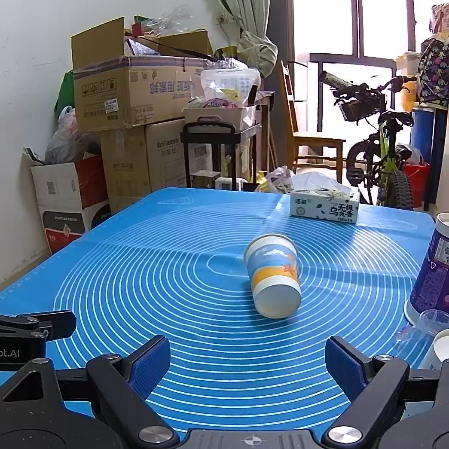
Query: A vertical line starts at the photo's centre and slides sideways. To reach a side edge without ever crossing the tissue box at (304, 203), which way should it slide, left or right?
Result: left
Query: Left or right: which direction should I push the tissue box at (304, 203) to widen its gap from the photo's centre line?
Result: right
